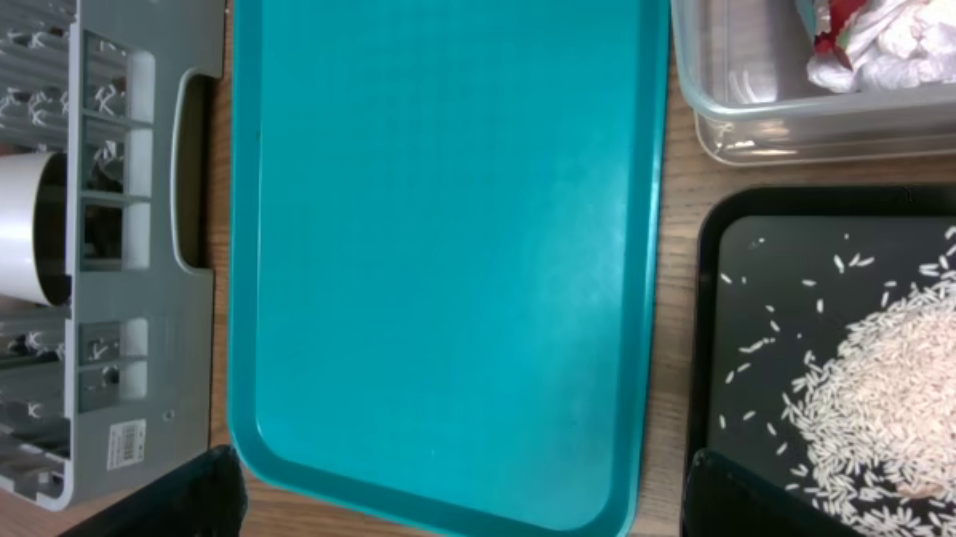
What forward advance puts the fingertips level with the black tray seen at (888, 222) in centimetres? 15.7
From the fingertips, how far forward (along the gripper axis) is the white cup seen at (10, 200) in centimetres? 26.5
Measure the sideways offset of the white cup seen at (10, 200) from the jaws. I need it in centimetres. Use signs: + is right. -30.6
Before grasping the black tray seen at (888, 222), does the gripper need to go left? no
